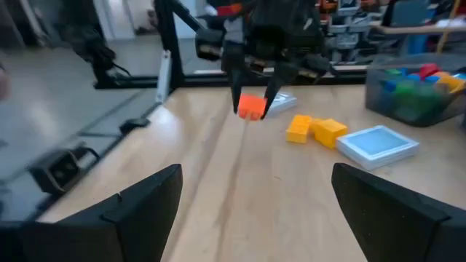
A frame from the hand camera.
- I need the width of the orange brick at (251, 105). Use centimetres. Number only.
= 3.1
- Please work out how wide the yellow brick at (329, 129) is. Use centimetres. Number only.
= 3.9
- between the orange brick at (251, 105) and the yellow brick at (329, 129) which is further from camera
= yellow brick
